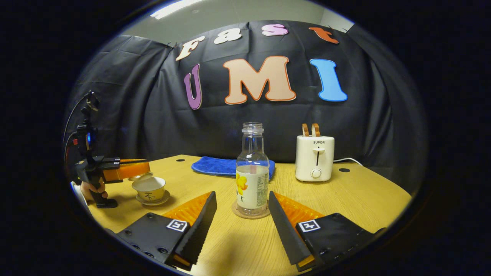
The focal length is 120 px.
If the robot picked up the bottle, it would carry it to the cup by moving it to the left in the frame.
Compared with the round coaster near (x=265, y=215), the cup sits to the left in the photo.
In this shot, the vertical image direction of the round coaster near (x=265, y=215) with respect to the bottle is down.
